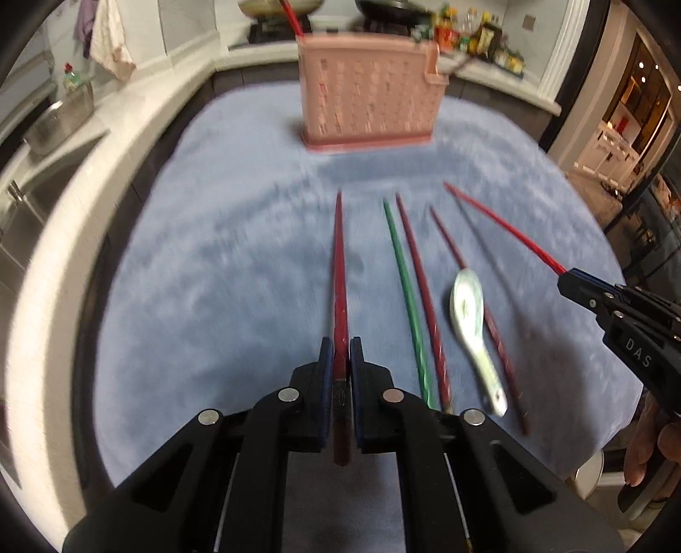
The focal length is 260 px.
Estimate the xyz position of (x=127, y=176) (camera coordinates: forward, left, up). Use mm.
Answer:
(252, 293, 137)

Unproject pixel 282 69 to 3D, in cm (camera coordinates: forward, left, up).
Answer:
(57.0, 16.9, 59.7)

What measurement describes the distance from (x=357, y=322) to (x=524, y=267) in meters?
0.191

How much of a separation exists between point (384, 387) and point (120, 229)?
1.178 feet

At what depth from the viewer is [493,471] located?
40 mm

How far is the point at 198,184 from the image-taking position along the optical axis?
0.880 feet

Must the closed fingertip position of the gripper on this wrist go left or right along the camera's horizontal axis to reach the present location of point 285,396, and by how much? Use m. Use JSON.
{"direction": "left", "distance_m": 0.017}

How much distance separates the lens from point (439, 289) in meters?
0.215

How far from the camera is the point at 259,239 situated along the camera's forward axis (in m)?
0.227

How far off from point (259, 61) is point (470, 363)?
823mm

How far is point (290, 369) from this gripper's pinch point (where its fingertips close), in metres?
0.065

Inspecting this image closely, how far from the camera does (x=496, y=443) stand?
48 mm

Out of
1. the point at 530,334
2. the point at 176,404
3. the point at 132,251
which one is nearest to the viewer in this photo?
the point at 176,404

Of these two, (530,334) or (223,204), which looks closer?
(530,334)

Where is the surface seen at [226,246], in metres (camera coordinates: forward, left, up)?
(0.221, 0.104, 0.026)

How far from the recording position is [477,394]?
17.0 cm

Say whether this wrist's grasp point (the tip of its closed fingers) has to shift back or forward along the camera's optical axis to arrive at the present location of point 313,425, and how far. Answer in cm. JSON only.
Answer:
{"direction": "back", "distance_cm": 6.6}

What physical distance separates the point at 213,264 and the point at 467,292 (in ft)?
0.719

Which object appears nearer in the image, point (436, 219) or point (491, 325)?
point (491, 325)

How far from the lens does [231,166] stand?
28.3 cm

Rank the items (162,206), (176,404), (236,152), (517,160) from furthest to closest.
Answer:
(517,160), (236,152), (162,206), (176,404)

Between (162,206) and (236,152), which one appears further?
(236,152)

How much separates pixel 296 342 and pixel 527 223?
0.976 ft

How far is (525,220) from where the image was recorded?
264mm

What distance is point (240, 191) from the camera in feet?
0.852

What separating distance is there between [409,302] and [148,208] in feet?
1.042

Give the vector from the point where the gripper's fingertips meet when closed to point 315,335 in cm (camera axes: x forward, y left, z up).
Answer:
(5.7, 1.9, -0.9)
